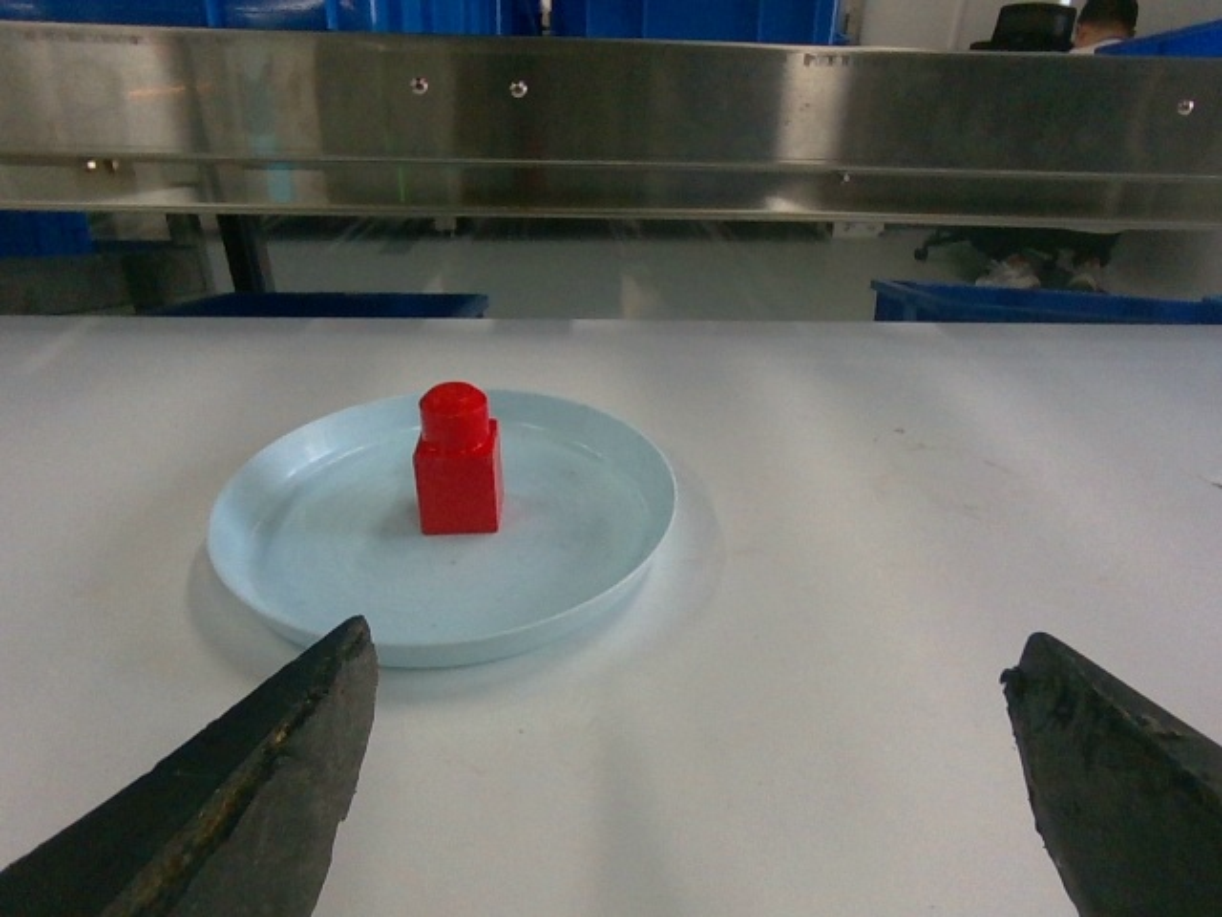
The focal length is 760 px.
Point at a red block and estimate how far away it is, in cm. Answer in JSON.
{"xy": [461, 491], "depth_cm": 30.4}
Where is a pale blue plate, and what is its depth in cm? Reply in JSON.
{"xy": [316, 539], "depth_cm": 31.1}
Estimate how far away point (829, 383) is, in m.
0.473
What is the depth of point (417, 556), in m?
0.305
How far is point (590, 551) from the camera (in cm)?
31.0
